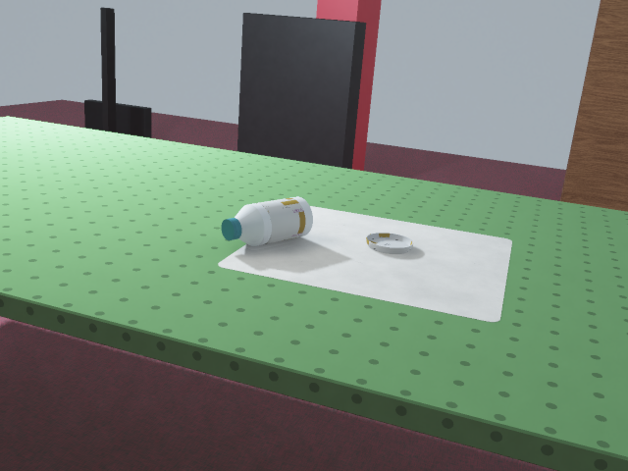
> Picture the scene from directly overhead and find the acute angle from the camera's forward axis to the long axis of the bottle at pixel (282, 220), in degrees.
about 45 deg
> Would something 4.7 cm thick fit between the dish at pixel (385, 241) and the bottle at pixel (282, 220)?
yes
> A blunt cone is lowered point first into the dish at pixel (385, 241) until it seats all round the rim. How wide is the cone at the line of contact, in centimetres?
about 6.8 cm
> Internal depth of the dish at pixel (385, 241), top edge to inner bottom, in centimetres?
about 0.8 cm
